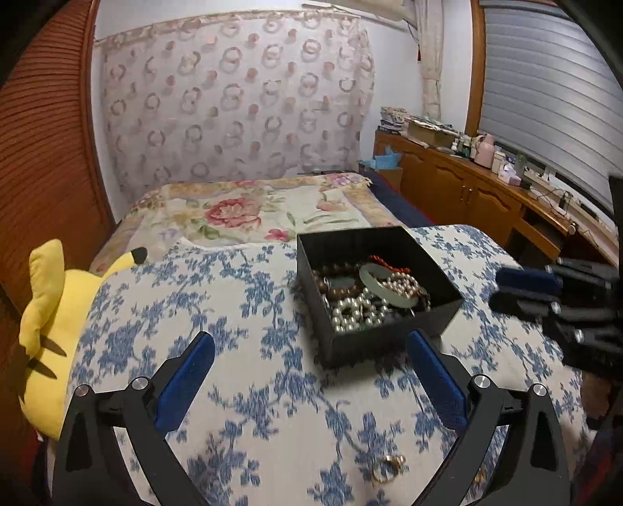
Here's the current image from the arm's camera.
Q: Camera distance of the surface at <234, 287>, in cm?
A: About 26.3 cm
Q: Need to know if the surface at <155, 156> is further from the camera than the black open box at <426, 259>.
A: Yes
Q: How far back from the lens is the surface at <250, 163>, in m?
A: About 1.845 m
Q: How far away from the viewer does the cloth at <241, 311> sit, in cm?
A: About 23.7 cm
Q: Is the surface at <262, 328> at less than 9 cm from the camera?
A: No
